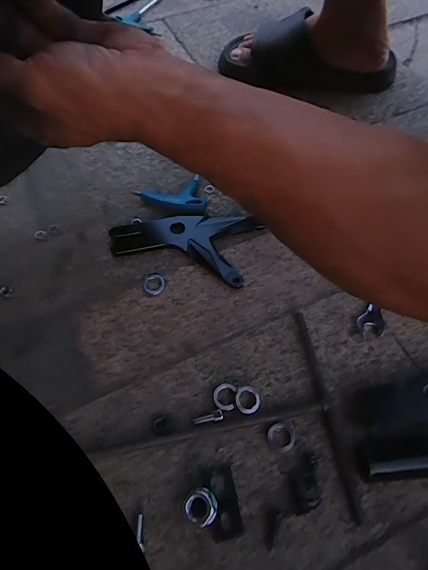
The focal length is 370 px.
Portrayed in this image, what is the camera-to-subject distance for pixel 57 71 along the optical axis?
19.5cm

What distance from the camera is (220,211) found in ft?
1.457

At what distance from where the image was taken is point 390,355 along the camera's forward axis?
0.355m

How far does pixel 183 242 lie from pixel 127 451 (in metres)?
0.219

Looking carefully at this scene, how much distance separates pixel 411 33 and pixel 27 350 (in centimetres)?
76.2

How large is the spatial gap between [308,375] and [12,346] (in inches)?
11.49

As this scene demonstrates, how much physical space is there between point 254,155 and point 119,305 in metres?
0.247

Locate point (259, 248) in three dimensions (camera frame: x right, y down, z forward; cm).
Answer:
(5.2, -4.2, 41.8)

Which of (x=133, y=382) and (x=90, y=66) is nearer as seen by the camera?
(x=90, y=66)

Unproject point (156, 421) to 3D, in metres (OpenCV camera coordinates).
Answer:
(-0.051, 0.123, 0.329)

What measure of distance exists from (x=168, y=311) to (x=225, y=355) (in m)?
0.076

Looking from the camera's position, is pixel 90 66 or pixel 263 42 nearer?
pixel 90 66

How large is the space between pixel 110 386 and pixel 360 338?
0.248 meters

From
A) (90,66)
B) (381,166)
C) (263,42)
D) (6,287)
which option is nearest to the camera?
(381,166)

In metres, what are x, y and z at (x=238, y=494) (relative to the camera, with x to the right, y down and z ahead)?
(0.021, 0.173, 0.304)

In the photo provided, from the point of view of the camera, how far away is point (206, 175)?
20.7 cm

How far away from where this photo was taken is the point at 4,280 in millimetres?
405

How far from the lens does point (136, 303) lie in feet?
1.271

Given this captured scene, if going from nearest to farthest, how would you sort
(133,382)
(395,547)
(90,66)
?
(90,66), (395,547), (133,382)

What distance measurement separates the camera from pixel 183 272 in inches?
15.96

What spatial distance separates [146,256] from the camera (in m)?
0.412

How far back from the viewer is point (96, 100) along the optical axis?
0.200m
